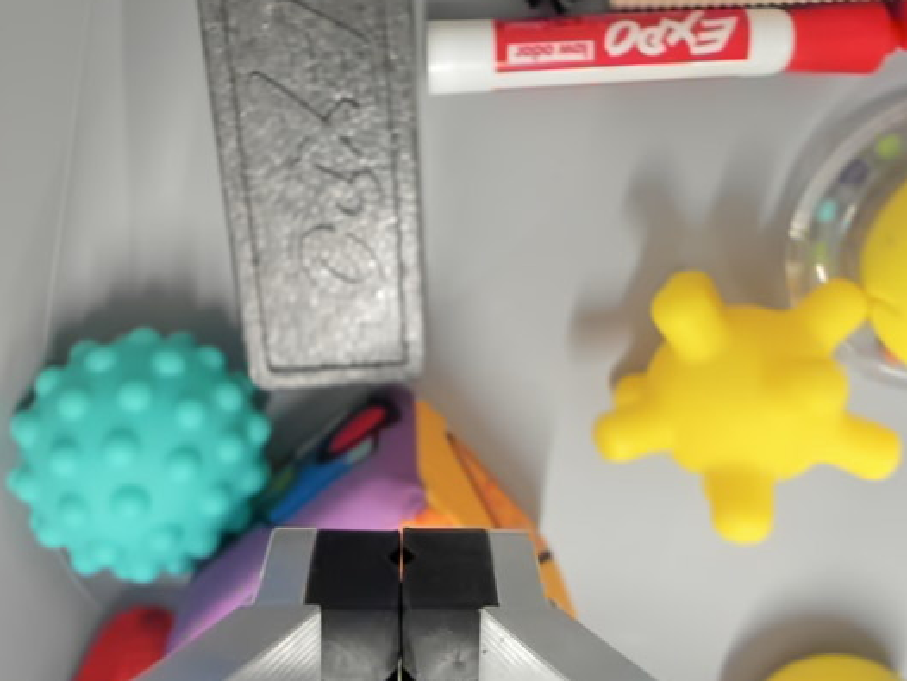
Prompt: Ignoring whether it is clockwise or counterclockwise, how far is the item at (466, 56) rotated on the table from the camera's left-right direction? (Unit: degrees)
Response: 2

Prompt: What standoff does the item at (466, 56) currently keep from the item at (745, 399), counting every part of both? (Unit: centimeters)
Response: 4.9

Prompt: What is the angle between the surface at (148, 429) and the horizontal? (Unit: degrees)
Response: 33

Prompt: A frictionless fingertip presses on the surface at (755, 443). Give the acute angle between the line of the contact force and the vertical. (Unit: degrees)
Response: 25

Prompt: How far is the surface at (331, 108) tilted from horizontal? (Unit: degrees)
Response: 3

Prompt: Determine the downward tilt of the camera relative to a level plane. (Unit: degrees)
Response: 70

